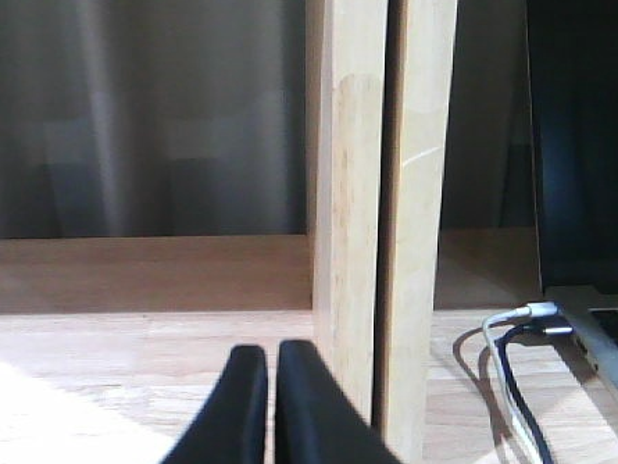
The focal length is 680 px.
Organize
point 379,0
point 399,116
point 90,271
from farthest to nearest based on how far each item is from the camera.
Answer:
point 90,271 → point 399,116 → point 379,0

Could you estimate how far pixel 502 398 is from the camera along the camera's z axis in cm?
39.2

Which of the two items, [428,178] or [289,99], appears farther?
[289,99]

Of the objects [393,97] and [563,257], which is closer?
[393,97]

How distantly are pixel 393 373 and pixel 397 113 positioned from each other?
110mm

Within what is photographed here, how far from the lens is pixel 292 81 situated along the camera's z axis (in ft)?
2.00

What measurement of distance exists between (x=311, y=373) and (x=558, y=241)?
1.361 ft

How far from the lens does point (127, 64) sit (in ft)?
1.96

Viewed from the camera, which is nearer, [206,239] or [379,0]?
[379,0]

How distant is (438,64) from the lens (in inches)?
9.45

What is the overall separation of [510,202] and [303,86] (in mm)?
232

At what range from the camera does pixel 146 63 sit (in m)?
0.60

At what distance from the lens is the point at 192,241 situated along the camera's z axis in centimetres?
57.5

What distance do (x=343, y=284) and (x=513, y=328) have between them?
205 millimetres

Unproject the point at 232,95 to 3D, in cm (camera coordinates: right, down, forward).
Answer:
(-6.9, -12.4, 62.0)

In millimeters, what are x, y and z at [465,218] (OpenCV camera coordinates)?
(150, -13, 672)

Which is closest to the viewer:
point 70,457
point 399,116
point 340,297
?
point 399,116

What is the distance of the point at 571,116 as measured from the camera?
483mm

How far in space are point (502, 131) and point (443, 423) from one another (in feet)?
1.11

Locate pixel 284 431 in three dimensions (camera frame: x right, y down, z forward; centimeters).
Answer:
(-0.3, 2.6, 9.1)

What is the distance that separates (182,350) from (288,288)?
0.334 feet

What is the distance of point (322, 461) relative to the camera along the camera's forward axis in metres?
0.08

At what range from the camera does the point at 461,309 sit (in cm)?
47.7
